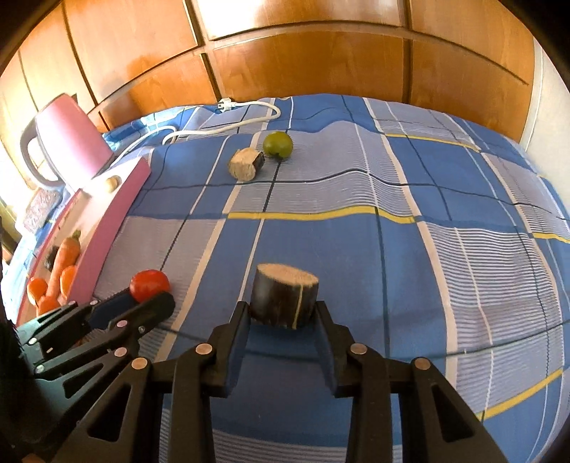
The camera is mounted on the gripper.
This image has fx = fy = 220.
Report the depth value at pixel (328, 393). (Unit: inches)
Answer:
About 3.7 inches
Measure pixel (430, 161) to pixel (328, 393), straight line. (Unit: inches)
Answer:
About 9.9 inches
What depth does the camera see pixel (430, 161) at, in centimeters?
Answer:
About 19.5 centimeters
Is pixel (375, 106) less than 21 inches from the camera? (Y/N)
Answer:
Y
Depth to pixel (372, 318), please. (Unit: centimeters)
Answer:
About 11.5 centimeters
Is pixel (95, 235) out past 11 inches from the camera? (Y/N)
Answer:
N
